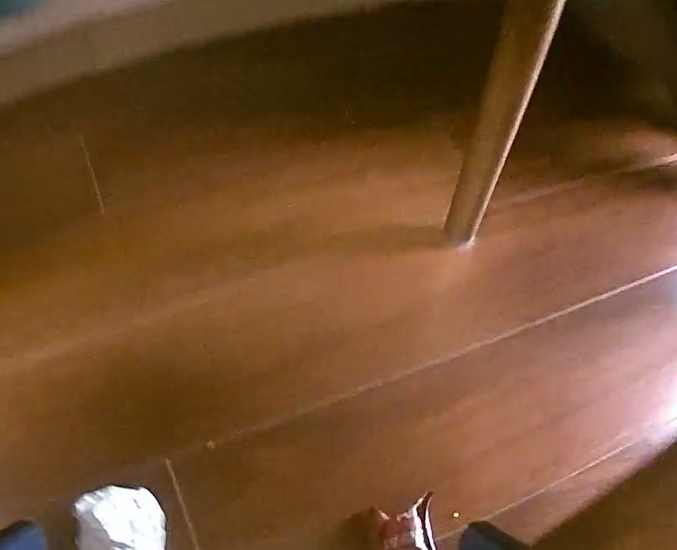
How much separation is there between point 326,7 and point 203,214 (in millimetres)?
392

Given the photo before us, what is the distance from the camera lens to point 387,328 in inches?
21.95

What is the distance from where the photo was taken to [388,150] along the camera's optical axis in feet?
2.222

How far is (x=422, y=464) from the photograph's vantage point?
49.0cm

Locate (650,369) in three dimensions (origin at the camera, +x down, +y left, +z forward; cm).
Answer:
(7.8, -29.7, 54.6)

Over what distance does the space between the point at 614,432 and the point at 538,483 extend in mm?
90

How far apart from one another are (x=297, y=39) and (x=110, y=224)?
1.150 ft

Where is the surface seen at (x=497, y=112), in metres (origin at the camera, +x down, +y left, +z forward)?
(-0.130, -0.126, 0.481)

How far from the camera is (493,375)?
0.536 m

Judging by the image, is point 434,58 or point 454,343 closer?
point 454,343

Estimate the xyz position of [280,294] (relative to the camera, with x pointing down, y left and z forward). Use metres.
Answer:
(0.018, 0.052, 0.575)

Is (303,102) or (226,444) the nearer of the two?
(226,444)

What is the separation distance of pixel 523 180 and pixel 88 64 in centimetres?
54.6

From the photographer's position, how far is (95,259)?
1.951 ft

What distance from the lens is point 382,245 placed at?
60.7cm

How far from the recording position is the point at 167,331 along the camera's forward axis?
0.551 m

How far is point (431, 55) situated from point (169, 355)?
500 mm

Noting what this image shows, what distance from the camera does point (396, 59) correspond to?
76.4 cm

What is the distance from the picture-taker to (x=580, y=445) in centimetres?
50.6

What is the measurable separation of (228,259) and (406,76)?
0.332 metres
